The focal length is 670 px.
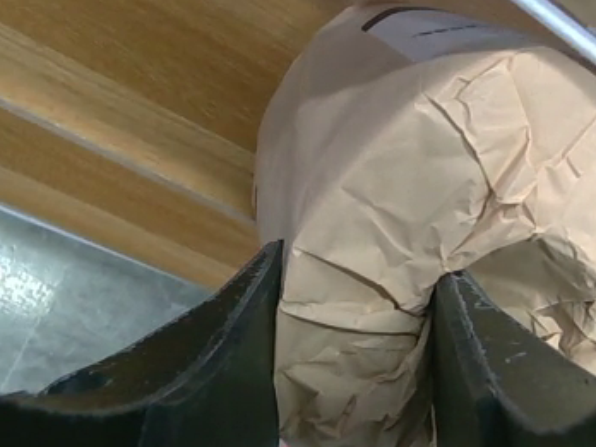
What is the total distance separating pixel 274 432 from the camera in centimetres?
12.3

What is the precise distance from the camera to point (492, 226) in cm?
12.5

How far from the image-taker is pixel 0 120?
1.440ft

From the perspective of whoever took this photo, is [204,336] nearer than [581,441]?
No

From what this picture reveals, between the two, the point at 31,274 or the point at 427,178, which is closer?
the point at 427,178

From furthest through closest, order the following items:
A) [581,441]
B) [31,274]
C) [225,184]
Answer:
[31,274]
[225,184]
[581,441]

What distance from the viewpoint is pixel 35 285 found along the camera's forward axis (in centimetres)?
44.8

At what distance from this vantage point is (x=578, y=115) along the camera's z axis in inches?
4.97

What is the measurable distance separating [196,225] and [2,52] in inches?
10.46

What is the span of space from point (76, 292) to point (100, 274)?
0.018 metres

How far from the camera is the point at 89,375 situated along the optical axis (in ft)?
0.271

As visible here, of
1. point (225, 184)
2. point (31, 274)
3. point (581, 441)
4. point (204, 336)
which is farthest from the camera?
point (31, 274)

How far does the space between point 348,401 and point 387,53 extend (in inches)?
2.76

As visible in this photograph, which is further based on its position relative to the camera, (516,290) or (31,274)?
(31,274)

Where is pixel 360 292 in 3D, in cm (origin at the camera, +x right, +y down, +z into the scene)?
(1.2, 1.3, 12.9)

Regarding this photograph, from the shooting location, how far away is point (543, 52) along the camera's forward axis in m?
0.123

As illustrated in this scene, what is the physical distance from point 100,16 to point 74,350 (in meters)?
0.277

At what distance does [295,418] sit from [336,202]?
41 millimetres

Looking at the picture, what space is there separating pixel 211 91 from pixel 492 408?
0.635ft

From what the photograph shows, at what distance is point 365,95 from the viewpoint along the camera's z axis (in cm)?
13.6

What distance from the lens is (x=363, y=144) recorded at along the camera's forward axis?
128 millimetres

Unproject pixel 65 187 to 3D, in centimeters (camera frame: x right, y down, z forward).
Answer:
(-14.6, -2.4, 44.9)

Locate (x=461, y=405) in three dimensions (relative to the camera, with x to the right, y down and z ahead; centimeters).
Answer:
(2.0, 2.2, 7.9)
